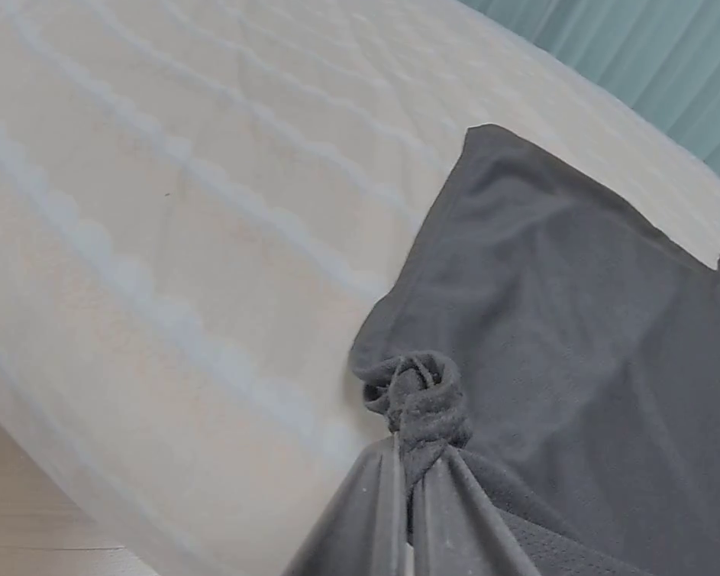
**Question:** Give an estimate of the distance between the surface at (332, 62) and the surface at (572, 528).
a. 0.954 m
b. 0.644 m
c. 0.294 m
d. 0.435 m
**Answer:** d. 0.435 m

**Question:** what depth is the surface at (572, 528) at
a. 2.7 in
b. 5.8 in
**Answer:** b. 5.8 in

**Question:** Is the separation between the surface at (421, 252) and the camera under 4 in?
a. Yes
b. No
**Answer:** b. No

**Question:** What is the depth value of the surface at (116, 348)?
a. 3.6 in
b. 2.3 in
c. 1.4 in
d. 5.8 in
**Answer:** d. 5.8 in

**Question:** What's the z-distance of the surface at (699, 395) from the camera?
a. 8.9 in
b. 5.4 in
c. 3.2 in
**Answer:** a. 8.9 in

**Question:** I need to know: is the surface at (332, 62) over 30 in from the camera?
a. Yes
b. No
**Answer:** b. No

